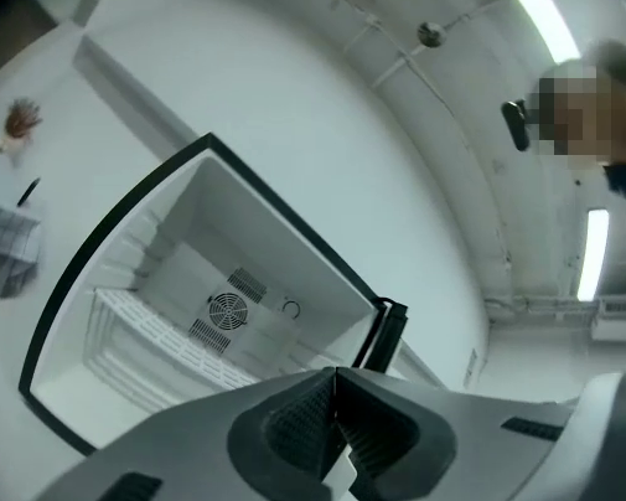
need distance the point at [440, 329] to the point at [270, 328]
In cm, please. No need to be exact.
168cm.
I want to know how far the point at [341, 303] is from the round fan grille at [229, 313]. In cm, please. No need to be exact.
25cm.
